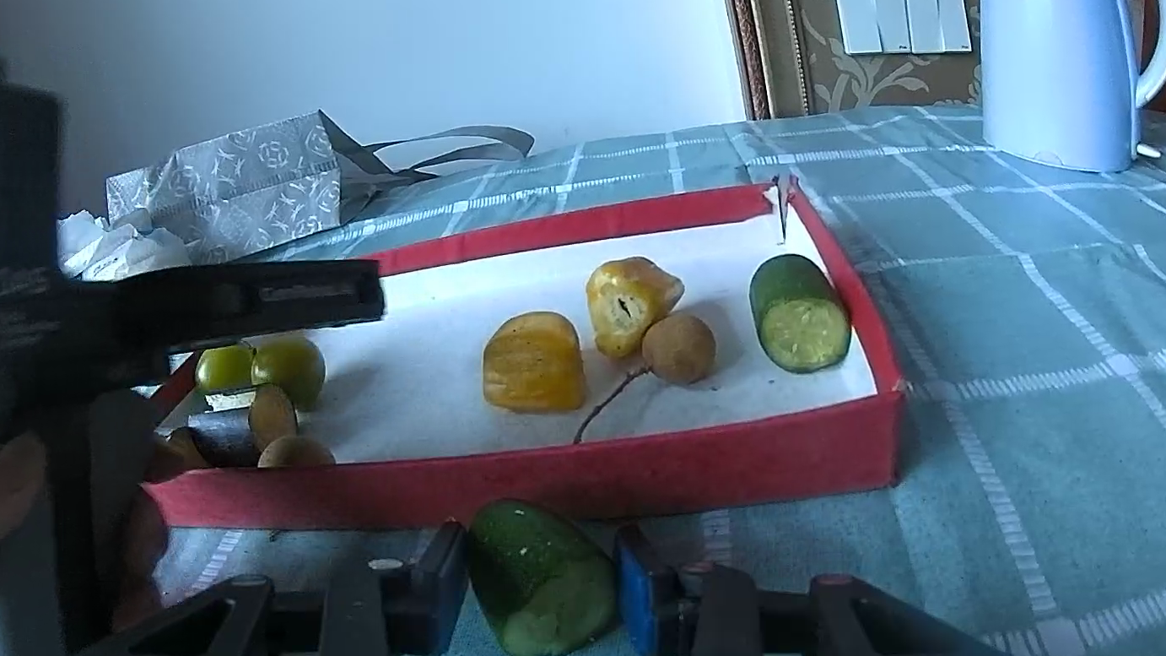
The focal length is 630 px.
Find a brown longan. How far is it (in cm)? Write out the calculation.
Pixel: (678, 349)
Opposite edges: (645, 368), (713, 334)
Size in pixels = sqrt((713 - 645)^2 + (368 - 334)^2) = 76 px
True size: about 2.8 cm
Depth = focal length * true size / size in pixels = 630 * 2.8 / 76 = 23.2 cm
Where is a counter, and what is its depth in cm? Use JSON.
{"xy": [1069, 372], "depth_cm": 17.8}
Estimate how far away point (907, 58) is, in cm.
57.8
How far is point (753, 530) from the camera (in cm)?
16.9
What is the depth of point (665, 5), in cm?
64.9
